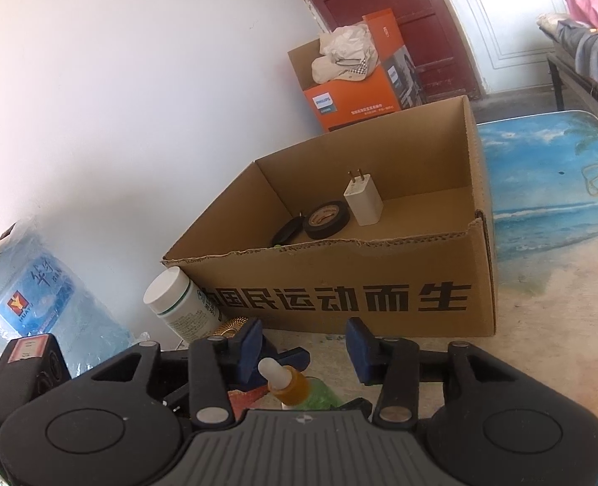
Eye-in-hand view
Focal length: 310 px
Can you see the orange box? Yes or no? Yes
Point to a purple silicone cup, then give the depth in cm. I can't see the purple silicone cup here.
Give the pixel coordinates of an open cardboard box. <349, 295>
